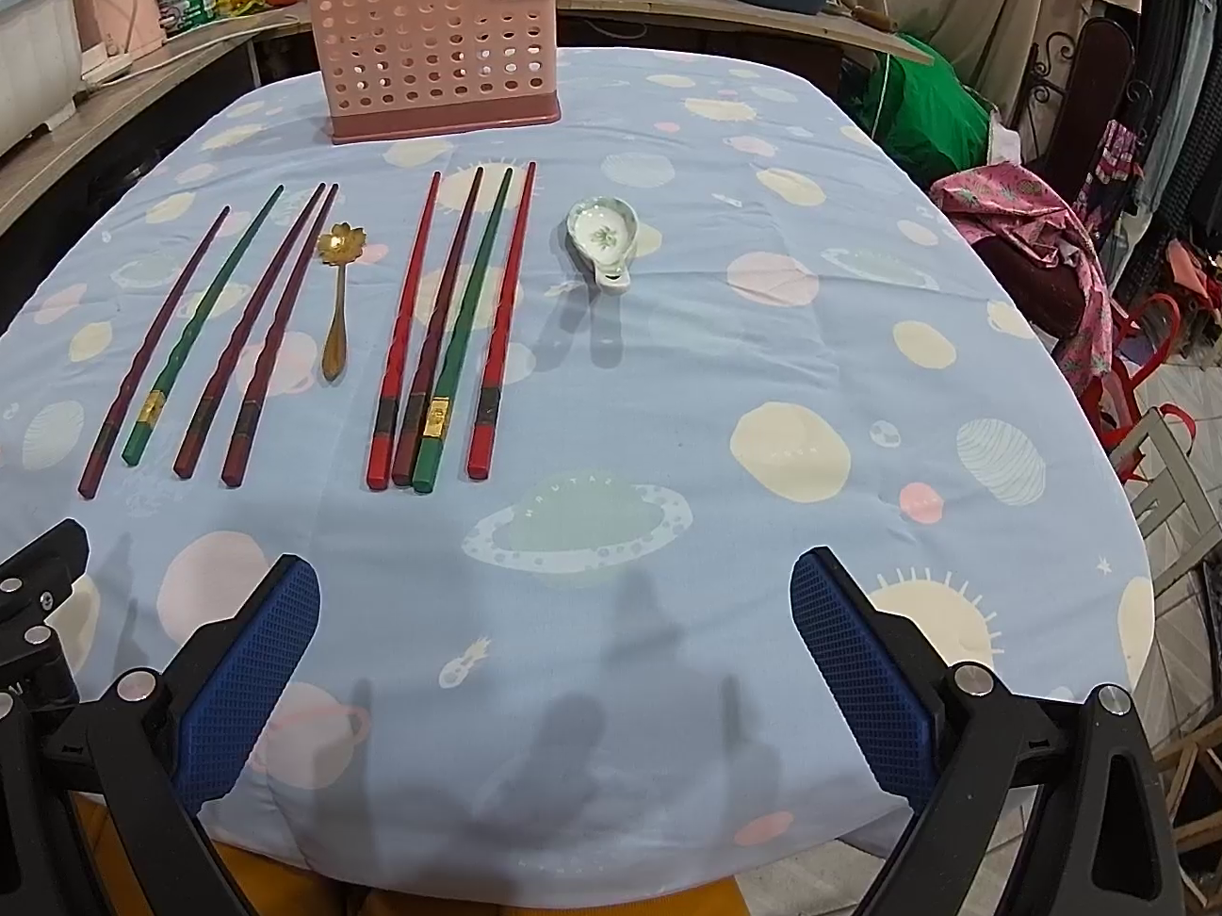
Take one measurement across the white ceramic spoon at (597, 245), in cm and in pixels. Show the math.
Physical size ~ 3.8 cm
Opposite edges: (565, 245), (636, 245)
Size in pixels = 636 - 565 = 71 px
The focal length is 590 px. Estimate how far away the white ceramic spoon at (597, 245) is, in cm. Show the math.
Distance = focal length * physical size / size in pixels = 590 * 3.8 / 71 = 31.6 cm
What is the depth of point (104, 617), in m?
0.160
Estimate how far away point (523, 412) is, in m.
0.226
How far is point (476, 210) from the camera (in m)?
0.329
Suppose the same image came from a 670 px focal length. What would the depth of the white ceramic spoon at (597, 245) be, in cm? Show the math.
Distance = focal length * physical size / size in pixels = 670 * 3.8 / 71 = 35.9 cm
